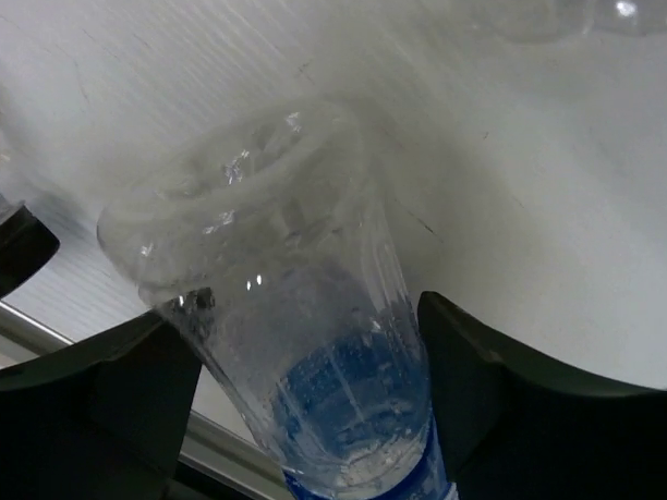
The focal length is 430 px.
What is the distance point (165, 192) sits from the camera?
14.6 cm

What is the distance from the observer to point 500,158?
0.128 m

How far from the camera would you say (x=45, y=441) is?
0.207 feet

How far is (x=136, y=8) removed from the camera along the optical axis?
0.116 m

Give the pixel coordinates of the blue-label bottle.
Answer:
[327, 405]

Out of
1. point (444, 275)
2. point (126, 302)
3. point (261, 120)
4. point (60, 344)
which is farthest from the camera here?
point (60, 344)

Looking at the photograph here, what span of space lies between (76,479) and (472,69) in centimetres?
12.8

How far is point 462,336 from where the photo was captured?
100mm

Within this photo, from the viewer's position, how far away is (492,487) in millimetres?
82

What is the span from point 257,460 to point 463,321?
18.4cm

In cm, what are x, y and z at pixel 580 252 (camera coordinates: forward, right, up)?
(14.2, 8.3, -0.1)

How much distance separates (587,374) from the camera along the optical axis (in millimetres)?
77

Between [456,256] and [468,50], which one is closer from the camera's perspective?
[468,50]

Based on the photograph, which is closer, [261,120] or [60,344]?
[261,120]

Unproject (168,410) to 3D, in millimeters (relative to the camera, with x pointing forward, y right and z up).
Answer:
(110, -43, -42)

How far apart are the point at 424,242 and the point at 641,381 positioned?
0.113 metres

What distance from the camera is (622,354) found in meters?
0.165

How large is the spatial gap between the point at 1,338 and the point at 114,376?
0.554 feet
